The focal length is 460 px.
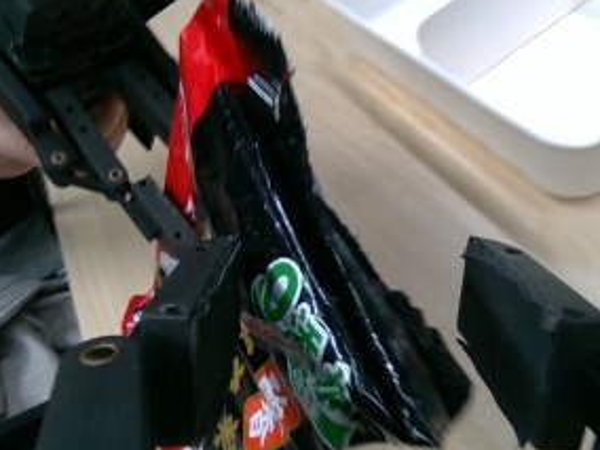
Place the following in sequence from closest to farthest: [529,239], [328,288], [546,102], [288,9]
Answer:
1. [328,288]
2. [529,239]
3. [546,102]
4. [288,9]

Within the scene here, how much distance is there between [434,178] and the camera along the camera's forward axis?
0.261 meters

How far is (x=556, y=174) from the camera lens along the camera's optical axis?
0.204m

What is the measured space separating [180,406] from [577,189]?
0.673 feet

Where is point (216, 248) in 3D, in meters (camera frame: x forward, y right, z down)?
(0.096, -0.017, 0.005)

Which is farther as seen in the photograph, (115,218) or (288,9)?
(288,9)

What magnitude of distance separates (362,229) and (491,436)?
122 mm

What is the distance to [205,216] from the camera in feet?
0.504

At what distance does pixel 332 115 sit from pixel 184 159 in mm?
165

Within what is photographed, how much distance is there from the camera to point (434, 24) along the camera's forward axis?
24.0cm

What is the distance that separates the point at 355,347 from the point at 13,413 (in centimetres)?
28.8

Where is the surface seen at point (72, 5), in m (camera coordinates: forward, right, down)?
(0.191, -0.094, -0.091)

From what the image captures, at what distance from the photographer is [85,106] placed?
0.220 m

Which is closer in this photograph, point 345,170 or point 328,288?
point 328,288

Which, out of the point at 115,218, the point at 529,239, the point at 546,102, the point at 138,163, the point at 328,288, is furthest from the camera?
the point at 138,163

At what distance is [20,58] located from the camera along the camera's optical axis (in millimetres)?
195

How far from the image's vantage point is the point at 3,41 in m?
0.195

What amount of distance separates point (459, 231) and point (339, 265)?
154 mm

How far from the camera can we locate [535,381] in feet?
0.241

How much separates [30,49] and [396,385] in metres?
0.198

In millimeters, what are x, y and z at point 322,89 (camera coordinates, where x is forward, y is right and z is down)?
(339, 16, -99)

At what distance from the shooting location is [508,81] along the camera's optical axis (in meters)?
0.273

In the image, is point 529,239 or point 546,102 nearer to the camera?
point 529,239
